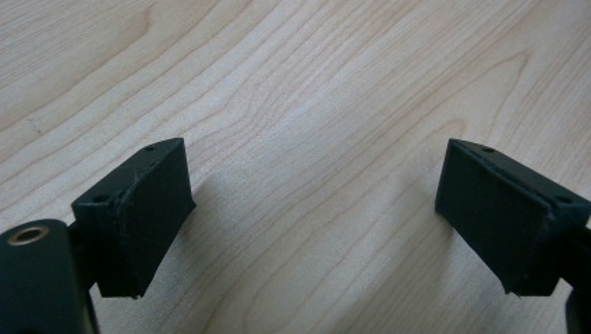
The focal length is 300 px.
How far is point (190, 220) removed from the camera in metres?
0.10

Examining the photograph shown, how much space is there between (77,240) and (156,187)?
0.064 ft

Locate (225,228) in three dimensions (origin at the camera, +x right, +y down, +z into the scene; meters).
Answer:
(-0.023, 0.020, 0.100)

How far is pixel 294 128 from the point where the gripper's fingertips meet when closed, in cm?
1.3

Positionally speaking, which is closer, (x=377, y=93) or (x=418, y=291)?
(x=418, y=291)

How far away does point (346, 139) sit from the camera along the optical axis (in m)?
0.11

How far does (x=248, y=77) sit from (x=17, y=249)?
0.297 feet

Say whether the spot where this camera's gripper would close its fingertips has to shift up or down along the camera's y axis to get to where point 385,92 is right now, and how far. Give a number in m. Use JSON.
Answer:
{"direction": "up", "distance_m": 0.025}

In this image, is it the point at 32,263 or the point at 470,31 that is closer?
the point at 32,263

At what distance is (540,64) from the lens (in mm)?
126

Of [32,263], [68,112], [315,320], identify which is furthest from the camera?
[68,112]

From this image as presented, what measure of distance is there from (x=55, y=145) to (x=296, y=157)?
88mm

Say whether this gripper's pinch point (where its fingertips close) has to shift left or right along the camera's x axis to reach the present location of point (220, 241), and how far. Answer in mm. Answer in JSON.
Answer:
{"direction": "left", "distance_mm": 29}

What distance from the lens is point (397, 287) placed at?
94 millimetres

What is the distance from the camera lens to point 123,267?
0.214 feet

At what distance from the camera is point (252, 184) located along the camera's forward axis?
106 mm

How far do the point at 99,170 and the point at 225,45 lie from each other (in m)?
0.07

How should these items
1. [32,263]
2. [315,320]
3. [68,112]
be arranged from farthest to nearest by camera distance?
[68,112] → [315,320] → [32,263]

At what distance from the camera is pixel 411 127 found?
0.377 feet

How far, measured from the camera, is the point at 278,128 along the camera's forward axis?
11.4cm

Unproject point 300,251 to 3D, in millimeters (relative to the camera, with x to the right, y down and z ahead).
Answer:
(1, 27, 97)

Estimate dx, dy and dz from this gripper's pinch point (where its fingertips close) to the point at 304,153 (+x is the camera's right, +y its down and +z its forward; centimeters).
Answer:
(-0.1, 0.0, 0.2)

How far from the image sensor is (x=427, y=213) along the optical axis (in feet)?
0.34

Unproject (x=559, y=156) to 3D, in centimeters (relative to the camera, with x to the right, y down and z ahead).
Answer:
(9.8, -0.4, 11.1)

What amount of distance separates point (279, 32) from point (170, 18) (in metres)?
0.05
